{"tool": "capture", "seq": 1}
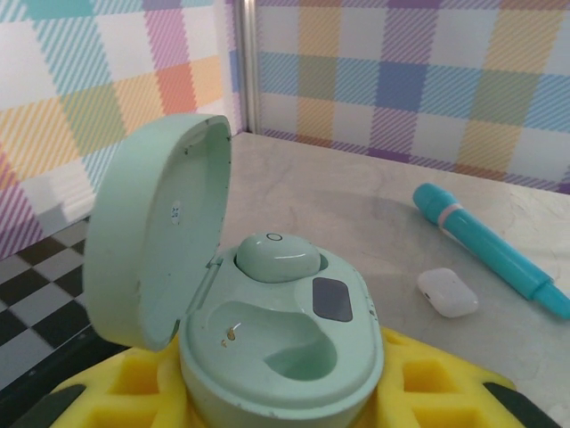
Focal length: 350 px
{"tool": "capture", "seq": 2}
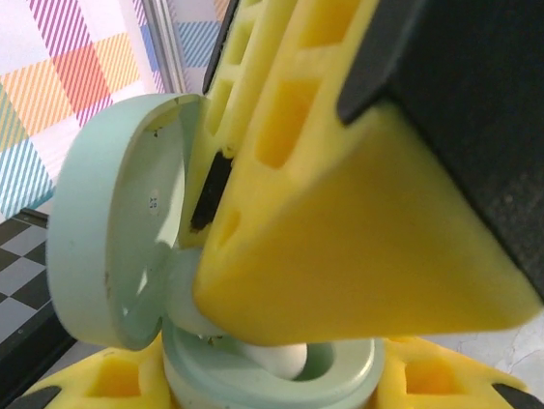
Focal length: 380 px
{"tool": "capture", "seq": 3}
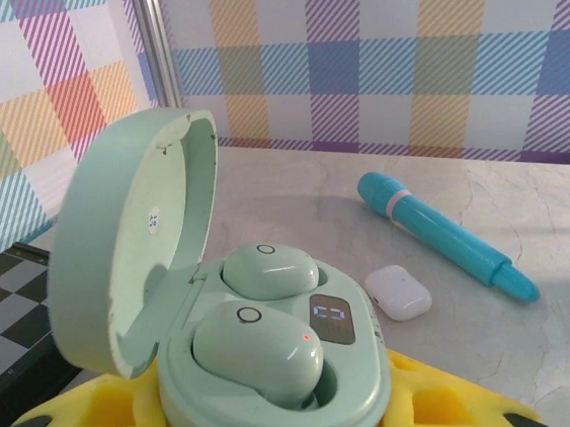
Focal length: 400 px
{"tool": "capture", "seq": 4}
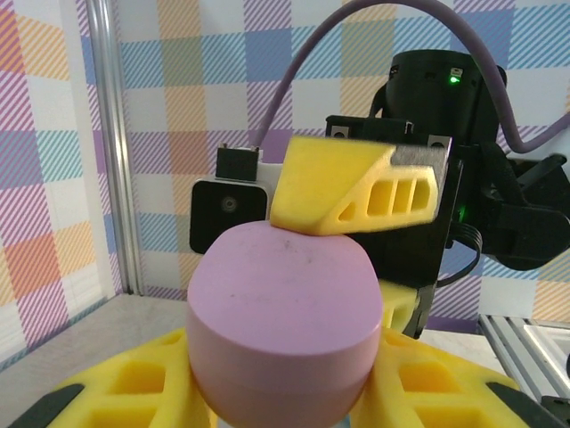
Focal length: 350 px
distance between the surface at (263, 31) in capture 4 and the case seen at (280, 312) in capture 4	671 mm
